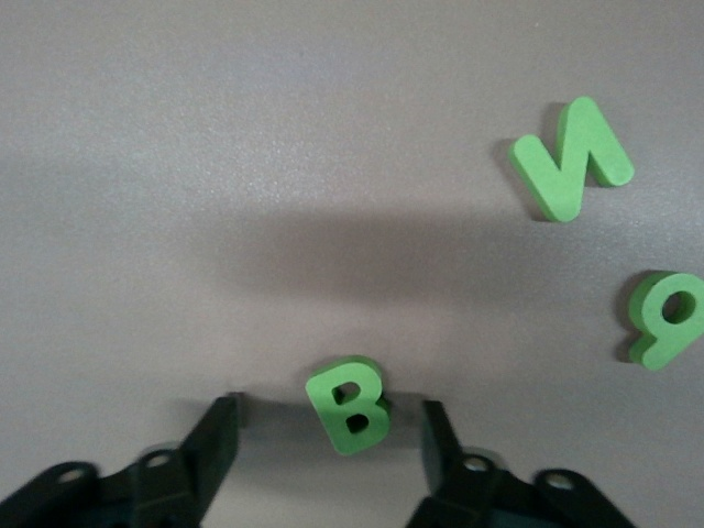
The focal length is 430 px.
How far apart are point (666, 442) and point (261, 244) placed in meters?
0.164

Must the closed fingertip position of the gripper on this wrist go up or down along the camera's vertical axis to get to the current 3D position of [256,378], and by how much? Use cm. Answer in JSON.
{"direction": "up", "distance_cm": 2.3}

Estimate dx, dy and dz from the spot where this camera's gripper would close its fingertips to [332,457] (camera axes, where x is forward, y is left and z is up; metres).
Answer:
(-0.008, -0.002, -0.007)

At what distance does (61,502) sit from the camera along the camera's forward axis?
0.099 metres

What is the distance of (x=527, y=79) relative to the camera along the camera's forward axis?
5.48 inches

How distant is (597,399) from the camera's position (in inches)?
6.04

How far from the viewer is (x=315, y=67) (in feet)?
0.455

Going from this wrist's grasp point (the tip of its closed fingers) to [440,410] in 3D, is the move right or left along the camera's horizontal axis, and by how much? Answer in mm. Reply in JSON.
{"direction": "right", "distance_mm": 39}

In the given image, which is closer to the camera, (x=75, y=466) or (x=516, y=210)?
(x=75, y=466)

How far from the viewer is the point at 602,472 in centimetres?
15.7

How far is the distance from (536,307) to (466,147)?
60mm

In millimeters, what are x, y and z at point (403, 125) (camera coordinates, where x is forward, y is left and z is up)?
(141, -16, 47)

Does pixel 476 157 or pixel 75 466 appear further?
pixel 476 157

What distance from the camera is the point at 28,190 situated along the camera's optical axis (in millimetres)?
143

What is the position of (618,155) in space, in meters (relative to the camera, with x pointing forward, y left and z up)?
(0.136, -0.085, 0.036)

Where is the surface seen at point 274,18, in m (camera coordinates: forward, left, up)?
(0.137, 0.026, 0.081)

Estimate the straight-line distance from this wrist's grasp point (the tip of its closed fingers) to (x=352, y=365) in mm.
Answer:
36

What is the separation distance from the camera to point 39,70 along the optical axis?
13.9cm

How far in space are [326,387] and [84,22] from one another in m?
0.143

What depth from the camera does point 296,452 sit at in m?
0.156

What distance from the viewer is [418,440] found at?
0.156 m

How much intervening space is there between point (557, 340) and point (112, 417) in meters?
0.162

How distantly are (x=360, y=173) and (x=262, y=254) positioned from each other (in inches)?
1.70

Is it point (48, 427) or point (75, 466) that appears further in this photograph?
point (48, 427)

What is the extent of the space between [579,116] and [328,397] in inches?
4.85
